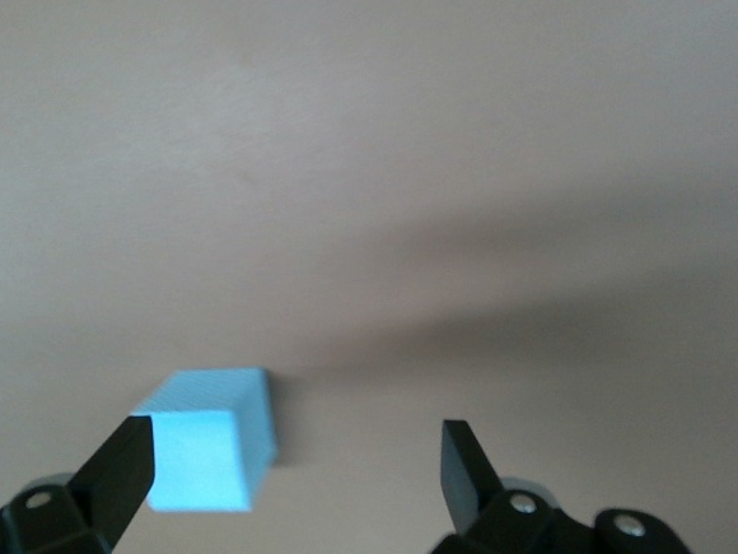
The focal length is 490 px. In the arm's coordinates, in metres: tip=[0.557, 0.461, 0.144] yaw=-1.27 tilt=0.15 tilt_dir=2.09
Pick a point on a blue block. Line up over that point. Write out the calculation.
Blue block: pixel (210, 452)
Spot straight below the gripper: (348, 312)
Error right in the picture ≈ -0.065 m
Error up in the picture ≈ -0.059 m
Picture right, in the arm's axes = (cos(yaw), sin(yaw)) = (cos(-1.27), sin(-1.27)) = (0.296, -0.955)
Picture up, in the arm's axes = (-sin(yaw), cos(yaw)) = (0.955, 0.296)
Move = error right * picture right + error up * picture up = -0.065 * (0.296, -0.955) + (-0.059) * (0.955, 0.296) = (-0.076, 0.045) m
New position = tip + move = (0.557, 0.461) + (-0.076, 0.045) = (0.481, 0.506) m
Length of the move = sqrt((-0.076)^2 + 0.045^2) = 0.088 m
Lined up already (within 0.02 m)? 0.088 >= 0.02, so no
